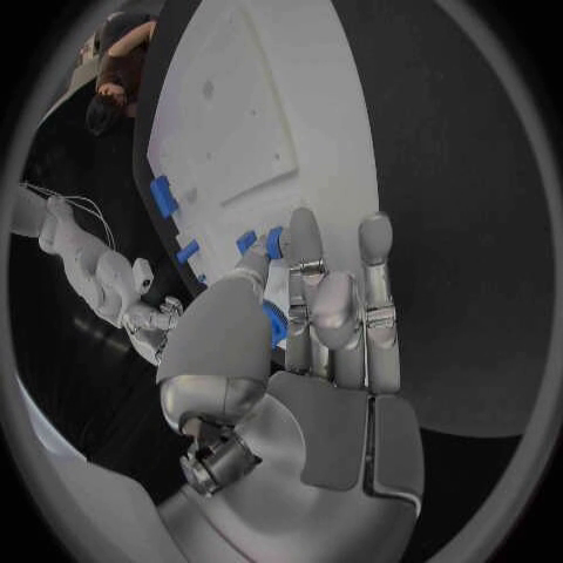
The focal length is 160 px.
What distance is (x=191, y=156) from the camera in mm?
157

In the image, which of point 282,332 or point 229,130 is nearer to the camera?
point 229,130

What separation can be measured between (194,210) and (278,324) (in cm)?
18.8

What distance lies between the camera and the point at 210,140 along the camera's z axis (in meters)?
0.131

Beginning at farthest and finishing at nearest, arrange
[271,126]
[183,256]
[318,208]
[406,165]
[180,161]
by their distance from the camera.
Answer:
[183,256] → [180,161] → [318,208] → [271,126] → [406,165]

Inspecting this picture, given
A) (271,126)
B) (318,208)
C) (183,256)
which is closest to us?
(271,126)

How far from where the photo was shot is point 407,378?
16.4 cm

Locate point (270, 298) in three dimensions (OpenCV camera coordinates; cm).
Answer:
(-1.9, 1.8, 21.8)

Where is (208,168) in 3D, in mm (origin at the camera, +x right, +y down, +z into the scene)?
(-87, -105, 154)

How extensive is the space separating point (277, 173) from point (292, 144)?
0.022 m

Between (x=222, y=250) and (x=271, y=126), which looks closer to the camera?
(x=271, y=126)

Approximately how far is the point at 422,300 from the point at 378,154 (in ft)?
0.355

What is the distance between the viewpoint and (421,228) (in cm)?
8.9

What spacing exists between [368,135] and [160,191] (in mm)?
289

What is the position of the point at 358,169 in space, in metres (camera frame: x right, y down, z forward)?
(0.053, -0.064, 0.096)

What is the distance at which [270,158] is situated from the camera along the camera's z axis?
115 millimetres

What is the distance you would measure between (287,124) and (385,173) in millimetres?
77

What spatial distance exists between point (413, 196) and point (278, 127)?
4.11 inches

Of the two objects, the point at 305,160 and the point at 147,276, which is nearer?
the point at 305,160

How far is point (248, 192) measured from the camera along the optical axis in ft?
0.501

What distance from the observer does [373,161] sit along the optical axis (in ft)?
0.289

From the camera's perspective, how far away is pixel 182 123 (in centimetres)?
13.4

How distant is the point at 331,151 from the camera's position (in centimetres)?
9.9
